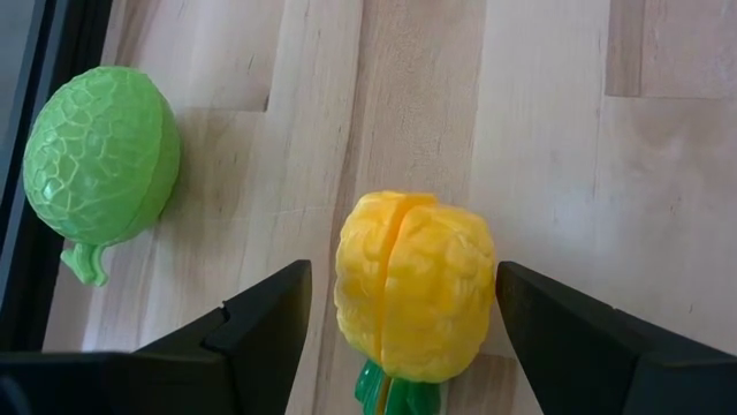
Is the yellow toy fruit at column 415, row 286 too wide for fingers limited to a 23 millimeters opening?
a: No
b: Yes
b: Yes
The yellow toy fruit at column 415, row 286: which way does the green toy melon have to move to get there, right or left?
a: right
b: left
a: right
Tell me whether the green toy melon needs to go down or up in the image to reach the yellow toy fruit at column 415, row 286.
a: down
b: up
a: down
